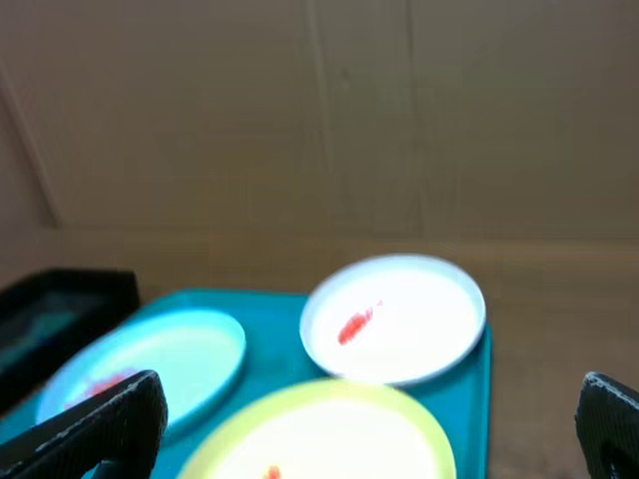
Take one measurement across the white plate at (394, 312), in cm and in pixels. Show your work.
Physical span ≈ 18.5 cm
Edge pixels: (301, 319), (485, 319)
Apparent span = 485 − 301 = 184 px
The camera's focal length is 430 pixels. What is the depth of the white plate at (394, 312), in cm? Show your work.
Distance = focal length × physical span / apparent span = 430 × 18.5 / 184 = 43.2 cm
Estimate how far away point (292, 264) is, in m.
0.64
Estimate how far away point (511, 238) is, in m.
0.63
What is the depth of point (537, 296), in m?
0.49
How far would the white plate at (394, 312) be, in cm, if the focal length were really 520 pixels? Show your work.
Distance = focal length × physical span / apparent span = 520 × 18.5 / 184 = 52.3 cm
